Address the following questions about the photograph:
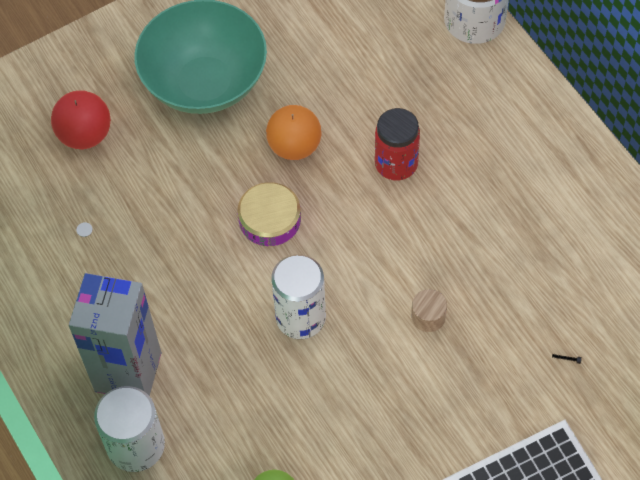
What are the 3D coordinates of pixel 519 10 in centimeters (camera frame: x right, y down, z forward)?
(33.9, -39.0, 260.0)

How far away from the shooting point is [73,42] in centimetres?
224.0

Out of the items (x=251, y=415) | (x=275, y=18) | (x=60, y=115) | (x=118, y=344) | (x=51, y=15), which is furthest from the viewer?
(x=51, y=15)

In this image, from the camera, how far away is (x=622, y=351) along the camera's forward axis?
78.25 inches

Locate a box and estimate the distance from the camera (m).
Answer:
(115, 334), 1.792 m

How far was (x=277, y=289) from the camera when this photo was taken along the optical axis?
1.907 m

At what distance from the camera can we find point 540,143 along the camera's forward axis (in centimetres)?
214.0

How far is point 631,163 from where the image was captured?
6.958ft

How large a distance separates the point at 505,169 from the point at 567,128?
0.368 feet

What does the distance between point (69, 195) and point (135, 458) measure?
16.71 inches

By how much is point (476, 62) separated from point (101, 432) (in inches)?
30.81

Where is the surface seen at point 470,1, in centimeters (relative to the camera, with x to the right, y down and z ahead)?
(21.0, -33.3, 213.9)

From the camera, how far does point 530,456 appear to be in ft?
6.260

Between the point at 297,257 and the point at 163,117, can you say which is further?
the point at 163,117

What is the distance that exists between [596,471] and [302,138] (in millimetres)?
591

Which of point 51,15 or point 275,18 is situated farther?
point 51,15

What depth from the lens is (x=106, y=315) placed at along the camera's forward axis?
5.910ft

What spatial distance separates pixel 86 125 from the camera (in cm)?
209.4
